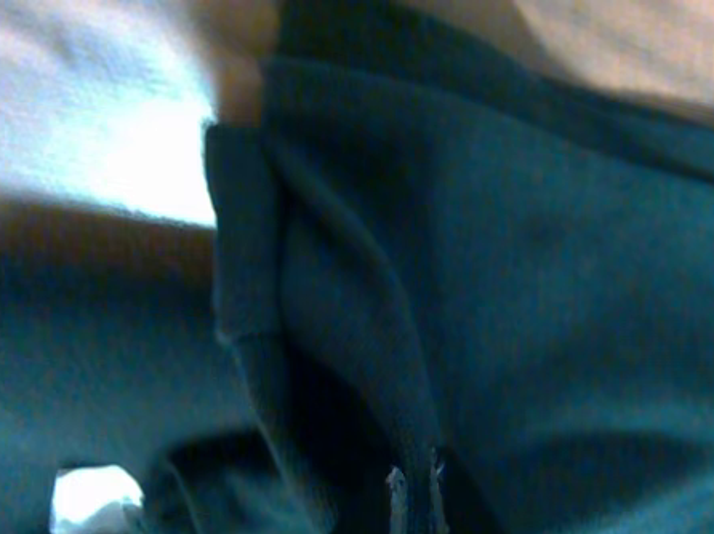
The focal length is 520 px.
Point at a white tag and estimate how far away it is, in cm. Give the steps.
Location: (96, 494)
Edge pixels: (51, 507), (141, 500)
Apparent size = √((141 − 51)² + (507 − 500)²) = 90 px
Physical size ≈ 2.7 cm
Depth = focal length × physical size ÷ apparent size = 520 × 2.7 ÷ 90 = 15.6 cm
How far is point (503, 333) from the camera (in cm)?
15.7
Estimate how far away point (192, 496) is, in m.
0.15
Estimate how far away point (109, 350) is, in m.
0.13
